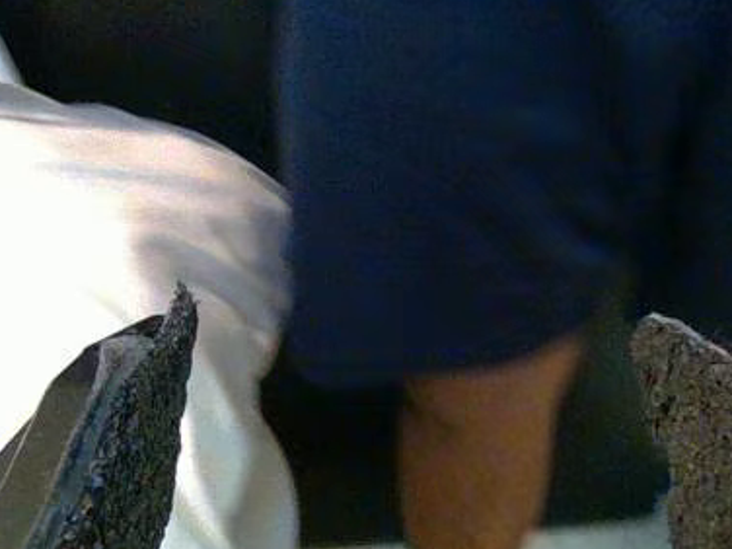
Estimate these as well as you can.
How much distance separates the camera from the point at (x=684, y=544)? Answer: 9.8 cm.
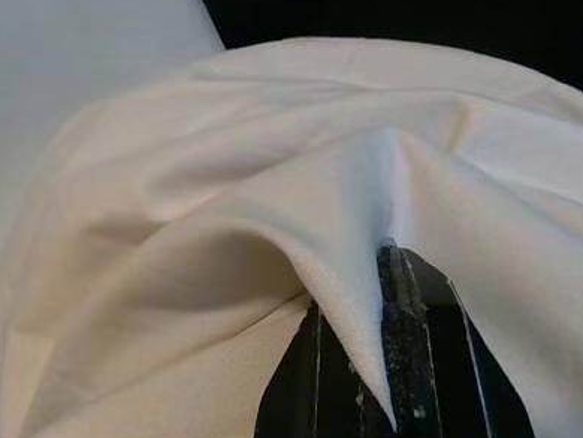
How much distance separates the camera from the point at (x=343, y=334)? Answer: 7.9 cm.
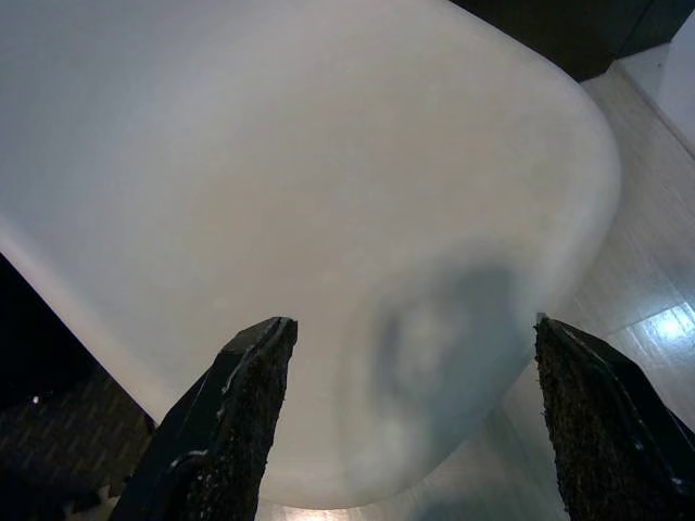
How much distance separates the camera from the point at (x=634, y=29)? Answer: 83.8 cm.
